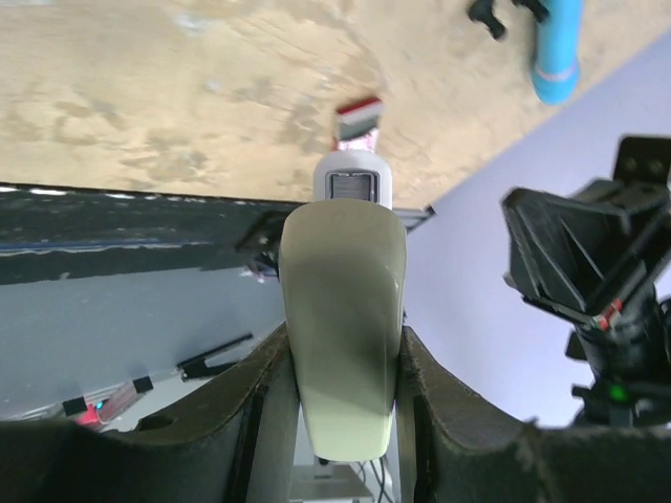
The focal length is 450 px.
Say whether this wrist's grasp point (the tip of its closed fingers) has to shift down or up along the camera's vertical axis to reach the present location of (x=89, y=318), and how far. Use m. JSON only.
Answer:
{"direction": "down", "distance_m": 0.043}

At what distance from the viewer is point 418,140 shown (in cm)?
49.4

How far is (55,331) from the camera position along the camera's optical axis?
0.472m

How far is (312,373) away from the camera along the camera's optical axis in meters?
0.119

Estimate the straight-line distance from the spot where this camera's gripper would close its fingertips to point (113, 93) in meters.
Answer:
0.195

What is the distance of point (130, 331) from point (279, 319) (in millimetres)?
393

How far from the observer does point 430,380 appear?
90mm

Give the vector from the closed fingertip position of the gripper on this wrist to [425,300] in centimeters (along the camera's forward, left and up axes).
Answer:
(65.2, -15.7, -6.2)

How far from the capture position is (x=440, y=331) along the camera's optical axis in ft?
2.577

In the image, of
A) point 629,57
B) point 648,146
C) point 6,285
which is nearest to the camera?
point 648,146

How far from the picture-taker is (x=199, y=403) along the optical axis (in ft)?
0.270

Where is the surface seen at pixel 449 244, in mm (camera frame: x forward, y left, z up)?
(767, -198, 12)

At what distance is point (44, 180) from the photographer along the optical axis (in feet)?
0.941

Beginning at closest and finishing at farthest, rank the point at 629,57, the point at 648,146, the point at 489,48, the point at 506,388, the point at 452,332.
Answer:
1. the point at 648,146
2. the point at 489,48
3. the point at 629,57
4. the point at 506,388
5. the point at 452,332

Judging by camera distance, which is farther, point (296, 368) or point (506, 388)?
point (506, 388)

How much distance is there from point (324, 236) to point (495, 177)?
67.5 cm

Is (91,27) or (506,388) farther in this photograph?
(506,388)

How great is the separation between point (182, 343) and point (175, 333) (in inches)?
2.80

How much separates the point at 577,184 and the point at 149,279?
1.918 ft

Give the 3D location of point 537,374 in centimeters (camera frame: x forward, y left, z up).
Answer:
(69.2, -32.3, -19.7)

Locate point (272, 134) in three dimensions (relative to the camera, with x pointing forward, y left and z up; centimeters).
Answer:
(35.3, 4.8, 9.0)

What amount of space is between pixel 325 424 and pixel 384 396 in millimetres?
21

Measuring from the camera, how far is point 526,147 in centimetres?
67.8

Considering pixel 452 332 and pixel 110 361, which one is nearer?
pixel 110 361

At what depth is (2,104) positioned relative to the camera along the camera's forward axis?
22.8cm

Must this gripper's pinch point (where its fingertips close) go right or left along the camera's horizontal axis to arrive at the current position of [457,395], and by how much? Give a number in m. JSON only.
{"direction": "right", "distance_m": 0.018}

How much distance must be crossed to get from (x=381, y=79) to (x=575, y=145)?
0.427 m
